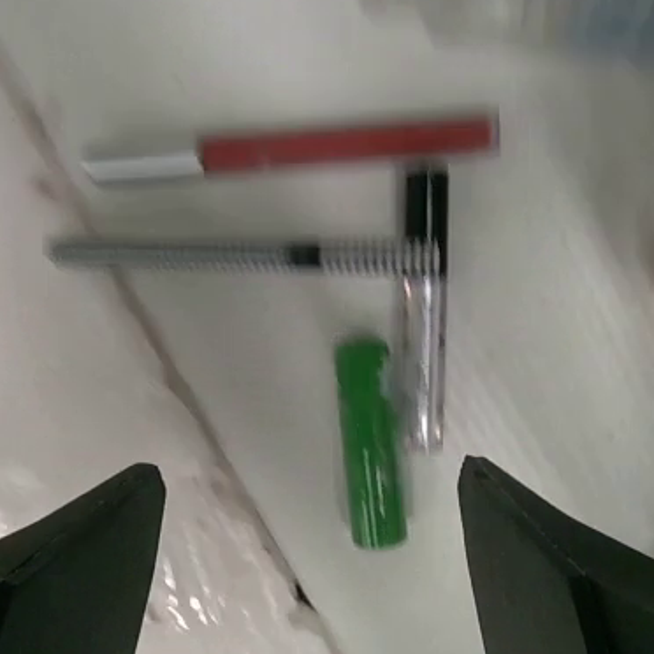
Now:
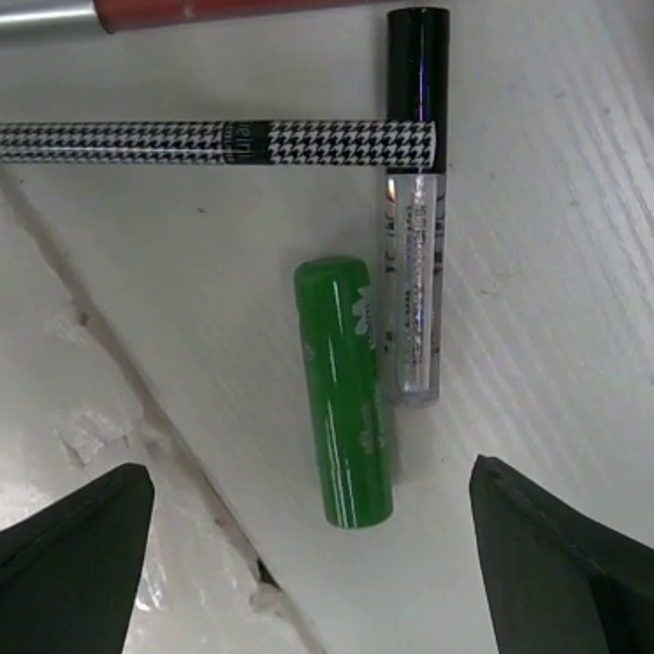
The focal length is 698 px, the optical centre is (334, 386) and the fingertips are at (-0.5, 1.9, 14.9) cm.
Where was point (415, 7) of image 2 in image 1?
[424, 164]
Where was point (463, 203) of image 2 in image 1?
[461, 304]
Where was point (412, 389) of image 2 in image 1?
[422, 440]
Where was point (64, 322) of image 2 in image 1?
[155, 386]
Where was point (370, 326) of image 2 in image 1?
[391, 392]
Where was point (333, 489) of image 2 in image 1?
[359, 517]
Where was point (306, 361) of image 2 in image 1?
[341, 417]
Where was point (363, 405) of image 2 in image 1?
[384, 450]
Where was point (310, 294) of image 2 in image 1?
[346, 363]
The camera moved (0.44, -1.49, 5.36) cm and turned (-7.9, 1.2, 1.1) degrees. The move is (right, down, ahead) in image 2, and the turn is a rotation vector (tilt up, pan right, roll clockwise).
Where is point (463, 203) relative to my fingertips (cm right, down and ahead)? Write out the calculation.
In image 1: (461, 304)
Lens distortion: small, but there's too little parallax to triangulate reliably
Depth ≈ 16.5 cm
Right of the camera = (x - centre x) × depth / focal length = (463 - 334) × 16.5 / 698 = 3.0 cm
Down from the camera = (y - centre y) × depth / focal length = (203 - 386) × 16.5 / 698 = -4.3 cm
Offset = (right, down, depth) - fingertips = (3.0, -4.3, 16.5) - (-0.5, 1.9, 14.9) = (3.5, -6.2, 1.6) cm
Would the fingertips close on that exact spot? no
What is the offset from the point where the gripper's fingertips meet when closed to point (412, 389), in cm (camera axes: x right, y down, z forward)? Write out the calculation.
In image 1: (422, 440)
Lens distortion: small
Corrected for the turn = (422, 440) rotated by (7.9, -1.2, -1.1) degrees = (407, 342)
Shift in y = 342 - 389 = -47 px
Pixels from centre = 342 - 386 = -44 px
Depth = (focal length × move down - pixels from centre × move ahead) / shift = (698 × (-1.49) - (-44) × 5.36) / (-47) = (-1040.02 - (-235.84)) / (-47) = -804.18 / (-47) = 17.1 cm
Right of the camera = (x - centre x) × depth / focal length = (412 - 334) × 17.1 / 698 = 1.9 cm
Down from the camera = (y - centre y) × depth / focal length = (389 - 386) × 17.1 / 698 = 0.1 cm
Offset = (right, down, depth) - fingertips = (1.9, 0.1, 17.1) - (-0.5, 1.9, 14.9) = (2.4, -1.8, 2.2) cm
Would the fingertips close on that exact spot? no
